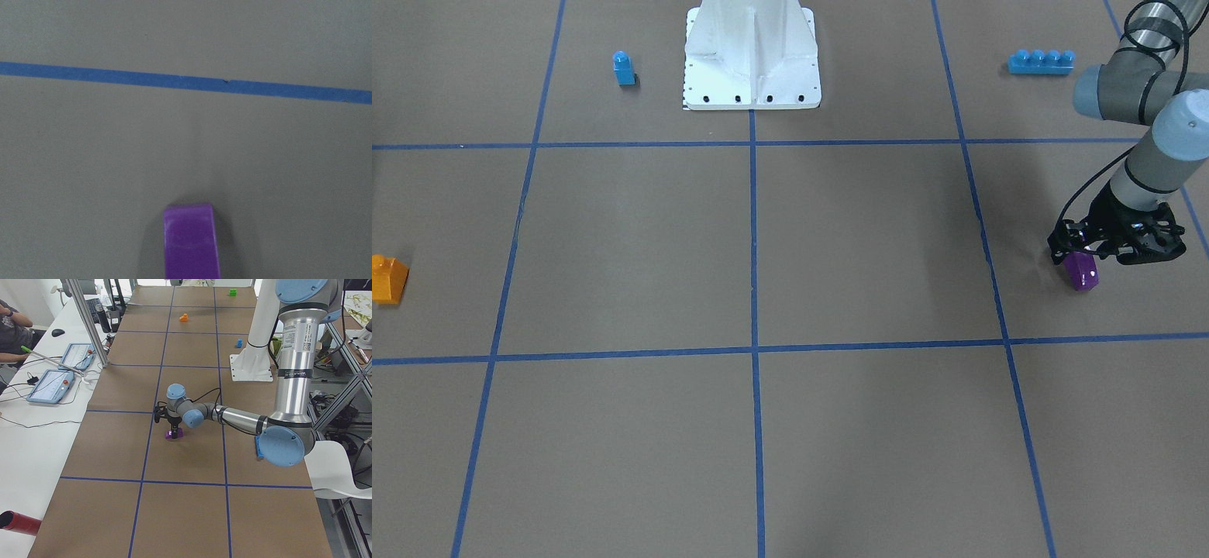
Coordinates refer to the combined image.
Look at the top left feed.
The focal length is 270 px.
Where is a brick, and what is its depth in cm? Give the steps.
Position in the image: (190, 241)
Opposite edges: (164, 242), (217, 240)
Size in pixels = sqrt((217 - 164)^2 + (242 - 240)^2) = 53 px
Real size: about 2.9 cm
Distance = focal length * real size / size in pixels = 270 * 2.9 / 53 = 14.8 cm
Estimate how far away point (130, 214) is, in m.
0.183
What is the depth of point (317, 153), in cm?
19.0
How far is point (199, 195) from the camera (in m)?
0.185
